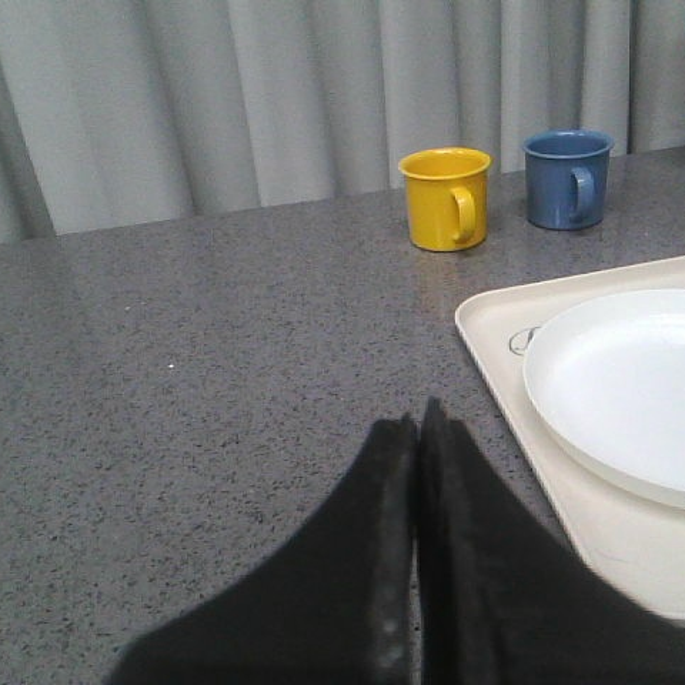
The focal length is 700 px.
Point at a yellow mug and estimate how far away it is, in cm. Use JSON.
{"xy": [444, 177], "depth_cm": 55.9}
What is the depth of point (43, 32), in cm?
60.8
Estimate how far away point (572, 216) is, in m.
0.607
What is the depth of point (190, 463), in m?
0.378
